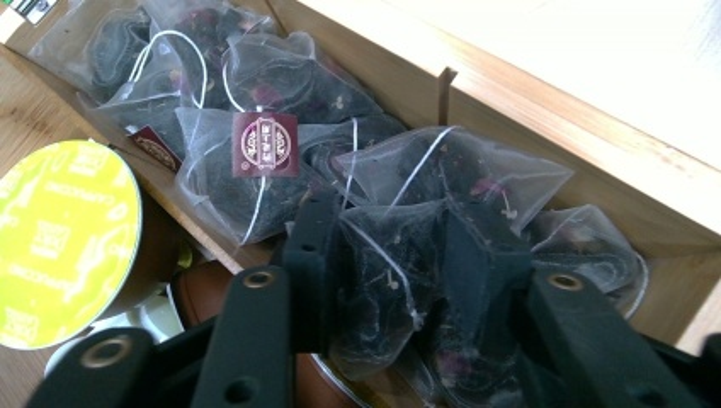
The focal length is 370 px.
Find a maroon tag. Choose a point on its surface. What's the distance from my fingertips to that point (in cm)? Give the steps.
Where the fingertips would meet: pixel (392, 228), depth ≈ 11.4 cm
Maroon tag: pixel (266, 143), depth ≈ 11.3 cm
Ahead = object depth - fingertip depth = 11.3 - 11.4 = -0.1 cm
Right of the fingertips ≈ -3.9 cm
Down from the fingertips ≈ -2.6 cm
Straight-line distance = √(ahead² + right² + down²) = √((-0.1)² + (-3.9)² + (-2.6)²) = 4.7 cm
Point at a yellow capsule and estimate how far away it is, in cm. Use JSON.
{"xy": [60, 238], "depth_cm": 9.2}
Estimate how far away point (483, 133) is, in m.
0.10
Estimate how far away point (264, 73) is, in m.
0.12
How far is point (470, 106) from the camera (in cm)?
9.3
